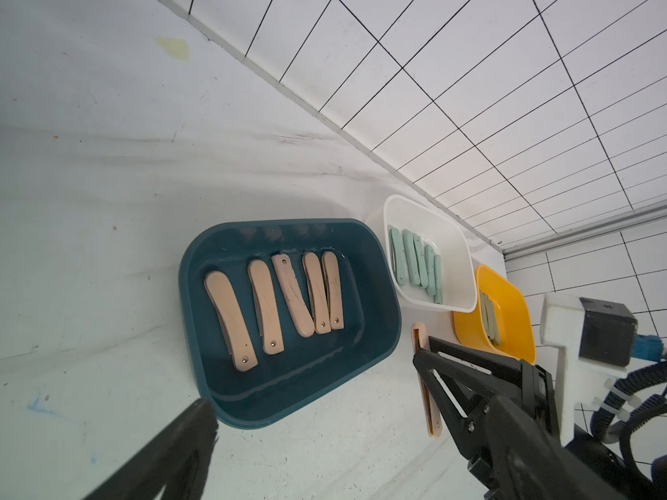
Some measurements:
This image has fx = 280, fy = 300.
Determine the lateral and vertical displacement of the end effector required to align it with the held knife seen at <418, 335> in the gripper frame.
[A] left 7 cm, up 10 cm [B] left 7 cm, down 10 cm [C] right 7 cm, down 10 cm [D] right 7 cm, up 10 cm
C
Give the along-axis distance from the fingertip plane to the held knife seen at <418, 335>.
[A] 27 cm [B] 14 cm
B
